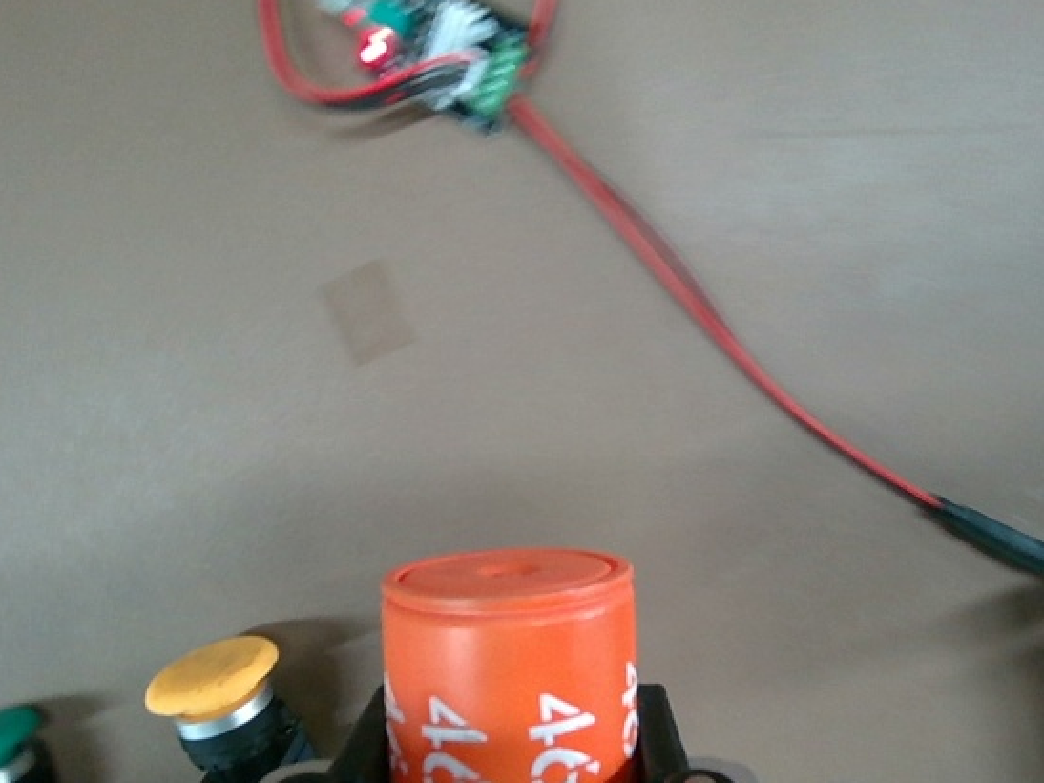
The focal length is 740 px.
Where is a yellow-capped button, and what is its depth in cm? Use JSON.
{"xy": [222, 675], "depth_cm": 22.8}
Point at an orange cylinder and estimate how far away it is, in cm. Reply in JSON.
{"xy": [510, 644], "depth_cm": 11.3}
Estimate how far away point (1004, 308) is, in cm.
24.1
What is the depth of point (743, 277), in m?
0.24
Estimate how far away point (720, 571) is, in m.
0.25
